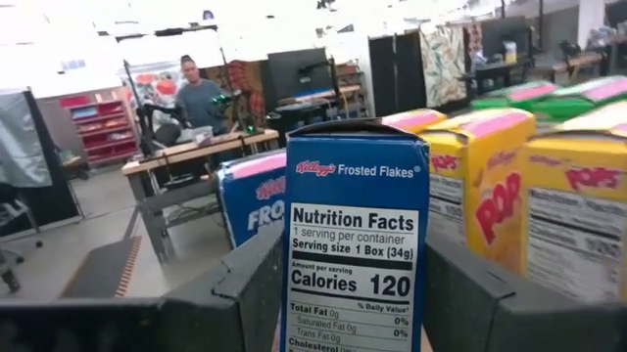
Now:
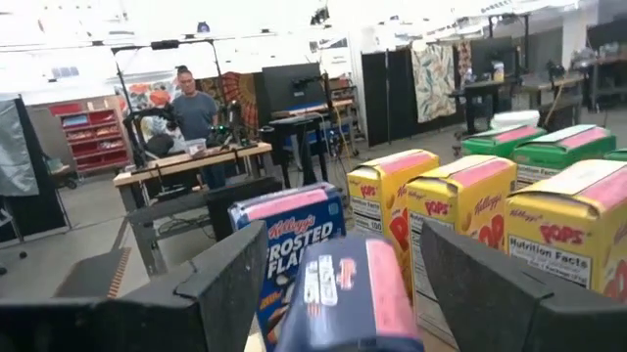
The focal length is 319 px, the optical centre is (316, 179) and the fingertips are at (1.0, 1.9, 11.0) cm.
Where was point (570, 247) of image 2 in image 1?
[602, 192]
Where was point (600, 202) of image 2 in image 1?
out of view
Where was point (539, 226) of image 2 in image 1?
[564, 171]
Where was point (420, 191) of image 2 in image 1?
[425, 144]
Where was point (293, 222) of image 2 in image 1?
[284, 181]
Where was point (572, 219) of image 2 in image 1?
[606, 157]
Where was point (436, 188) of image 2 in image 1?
[443, 139]
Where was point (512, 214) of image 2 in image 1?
[532, 160]
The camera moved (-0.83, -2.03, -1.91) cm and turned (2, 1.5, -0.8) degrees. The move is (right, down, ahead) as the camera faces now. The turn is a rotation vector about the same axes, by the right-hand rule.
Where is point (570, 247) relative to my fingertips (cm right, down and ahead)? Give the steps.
Same point in image 1: (602, 192)
Lens distortion: small
Without the rotation = (602, 192) rotated by (-2, -1.5, 0.8) degrees = (588, 207)
Parallax in y = 207 − 247 = -40 px
Pixels from centre = 207 − 179 = 28 px
Depth = (focal length × move down − pixels from centre × move ahead) ÷ parallax = (319 × (-2.03) − 28 × (-1.91)) ÷ (-40) = (-647.57 − (-53.48)) ÷ (-40) = -594.09 ÷ (-40) = 14.9 cm
Right of the camera ≈ 12.1 cm
Down from the camera ≈ 3.2 cm
From the fingertips = (right, down, depth) − fingertips = (12.1, 3.2, 14.9) − (1.0, 1.9, 11.0) = (11.1, 1.3, 3.9) cm
Between the fingers? no
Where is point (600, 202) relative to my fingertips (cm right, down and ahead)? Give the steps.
Same point in image 1: out of view, so can't triangulate
Estimated depth ≈ 13.6 cm
Right of the camera ≈ 12.3 cm
Down from the camera ≈ 1.0 cm
From the fingertips = (right, down, depth) − fingertips = (12.3, 1.0, 13.6) − (1.0, 1.9, 11.0) = (11.3, -0.9, 2.6) cm
Between the fingers? no
